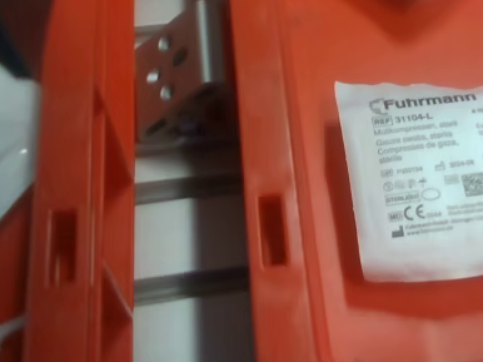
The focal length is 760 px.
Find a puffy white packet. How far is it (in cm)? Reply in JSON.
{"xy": [453, 203], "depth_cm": 26.9}
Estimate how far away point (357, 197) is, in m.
0.27
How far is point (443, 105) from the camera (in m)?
0.29
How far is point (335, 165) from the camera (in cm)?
30.7
